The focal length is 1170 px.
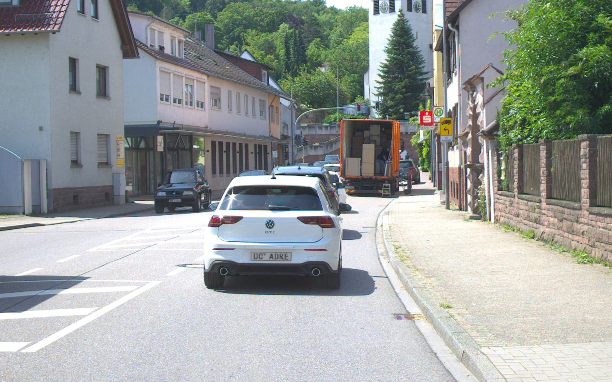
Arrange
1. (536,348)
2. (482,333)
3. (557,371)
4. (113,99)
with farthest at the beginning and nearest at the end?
(113,99), (482,333), (536,348), (557,371)

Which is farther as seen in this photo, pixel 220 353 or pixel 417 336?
pixel 417 336

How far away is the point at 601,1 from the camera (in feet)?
70.2

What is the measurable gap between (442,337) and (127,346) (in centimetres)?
294

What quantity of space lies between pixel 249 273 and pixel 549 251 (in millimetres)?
6760

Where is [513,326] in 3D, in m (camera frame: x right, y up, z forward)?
(1.92, -1.24, 10.78)

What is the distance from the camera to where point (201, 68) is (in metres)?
63.3

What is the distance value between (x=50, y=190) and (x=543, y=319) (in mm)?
33999

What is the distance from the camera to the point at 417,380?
28.0 feet

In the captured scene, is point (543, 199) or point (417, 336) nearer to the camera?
point (417, 336)

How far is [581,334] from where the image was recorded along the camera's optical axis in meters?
9.94

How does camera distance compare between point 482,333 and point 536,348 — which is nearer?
point 536,348

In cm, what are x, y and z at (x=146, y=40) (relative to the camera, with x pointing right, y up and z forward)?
(-716, 675, 5246)

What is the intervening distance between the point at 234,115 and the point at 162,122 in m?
14.9

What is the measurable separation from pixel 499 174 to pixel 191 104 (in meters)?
34.1

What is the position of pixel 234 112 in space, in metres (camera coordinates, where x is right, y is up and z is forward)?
(-4.42, 4.83, 72.05)

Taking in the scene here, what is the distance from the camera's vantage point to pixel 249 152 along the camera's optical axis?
7715cm

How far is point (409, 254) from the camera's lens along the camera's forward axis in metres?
20.2

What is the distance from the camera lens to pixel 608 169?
17.1 m

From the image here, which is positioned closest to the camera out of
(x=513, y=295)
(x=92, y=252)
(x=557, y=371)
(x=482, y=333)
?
(x=557, y=371)

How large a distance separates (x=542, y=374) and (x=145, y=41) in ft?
151

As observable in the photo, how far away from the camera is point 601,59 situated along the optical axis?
20.6 metres

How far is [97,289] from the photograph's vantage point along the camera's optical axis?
14590mm
